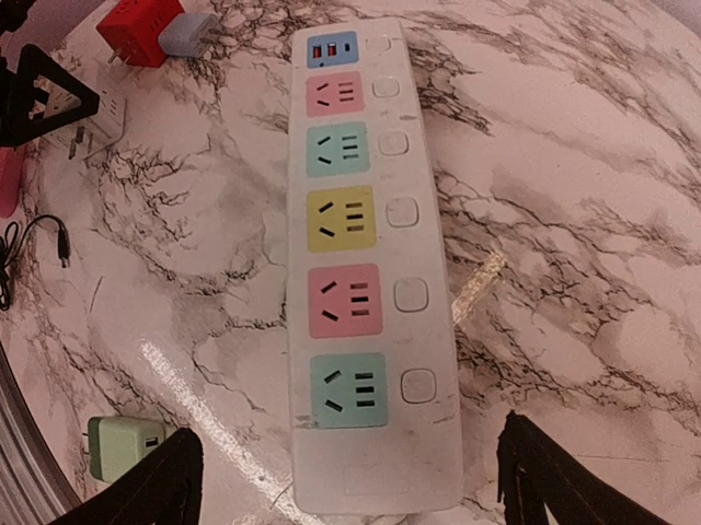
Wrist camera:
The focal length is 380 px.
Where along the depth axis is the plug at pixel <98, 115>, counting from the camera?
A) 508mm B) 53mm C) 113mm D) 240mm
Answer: D) 240mm
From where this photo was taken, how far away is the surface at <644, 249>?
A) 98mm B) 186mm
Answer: B) 186mm
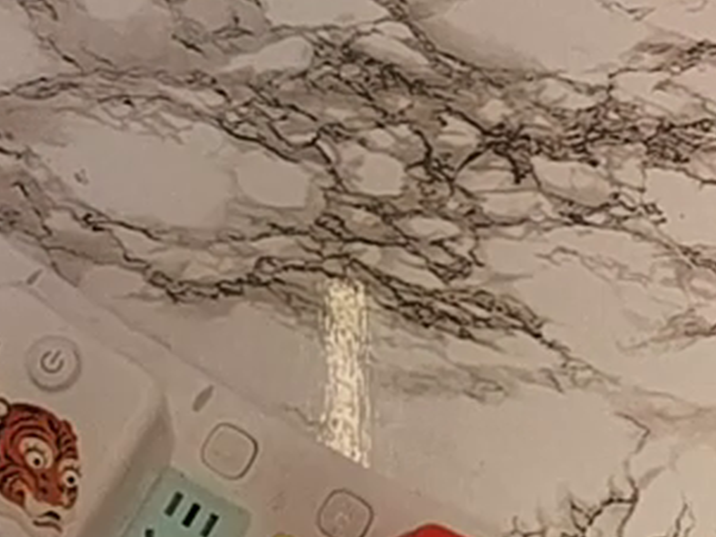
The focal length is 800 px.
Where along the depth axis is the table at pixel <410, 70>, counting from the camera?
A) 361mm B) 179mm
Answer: A) 361mm
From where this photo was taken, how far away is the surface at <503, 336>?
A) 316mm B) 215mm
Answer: A) 316mm
